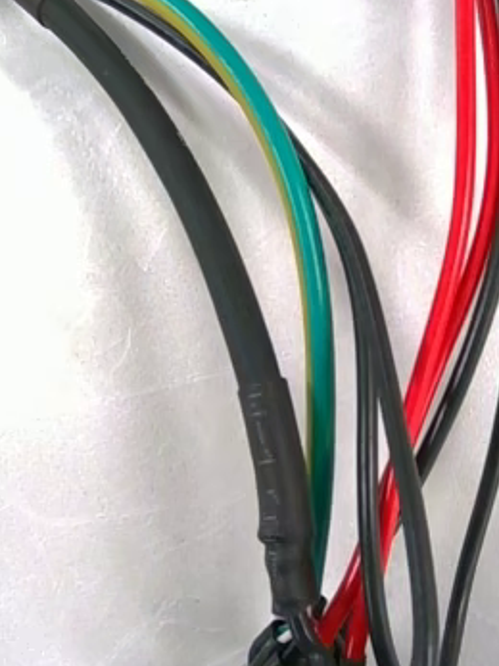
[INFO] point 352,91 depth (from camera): 11.1 cm
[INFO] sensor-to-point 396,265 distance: 10.8 cm
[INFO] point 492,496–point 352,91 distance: 6.1 cm
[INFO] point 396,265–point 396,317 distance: 0.7 cm
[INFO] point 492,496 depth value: 10.1 cm
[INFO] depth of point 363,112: 11.0 cm
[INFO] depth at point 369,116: 11.0 cm
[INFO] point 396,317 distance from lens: 10.8 cm
